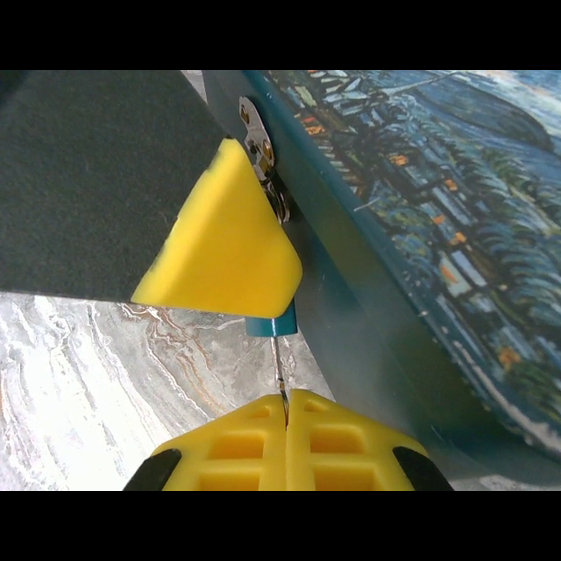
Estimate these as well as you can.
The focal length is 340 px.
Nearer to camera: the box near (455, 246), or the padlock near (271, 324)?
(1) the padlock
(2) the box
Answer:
2
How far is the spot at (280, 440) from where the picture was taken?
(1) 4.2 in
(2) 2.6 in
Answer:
2
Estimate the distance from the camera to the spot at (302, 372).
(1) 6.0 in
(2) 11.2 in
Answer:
1
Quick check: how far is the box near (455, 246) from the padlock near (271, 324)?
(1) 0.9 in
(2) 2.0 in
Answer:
2
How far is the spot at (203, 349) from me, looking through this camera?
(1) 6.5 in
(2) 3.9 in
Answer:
1
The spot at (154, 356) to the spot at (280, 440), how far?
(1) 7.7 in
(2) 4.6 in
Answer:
2
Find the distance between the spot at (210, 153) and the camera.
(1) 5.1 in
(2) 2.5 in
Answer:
2
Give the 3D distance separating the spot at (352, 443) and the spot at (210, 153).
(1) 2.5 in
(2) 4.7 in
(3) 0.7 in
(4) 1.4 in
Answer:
1
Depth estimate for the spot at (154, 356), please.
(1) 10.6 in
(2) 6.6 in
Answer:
2
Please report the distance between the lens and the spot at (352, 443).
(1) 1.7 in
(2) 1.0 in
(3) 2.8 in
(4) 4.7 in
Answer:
3
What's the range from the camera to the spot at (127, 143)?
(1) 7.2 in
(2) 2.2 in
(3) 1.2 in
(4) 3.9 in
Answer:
2
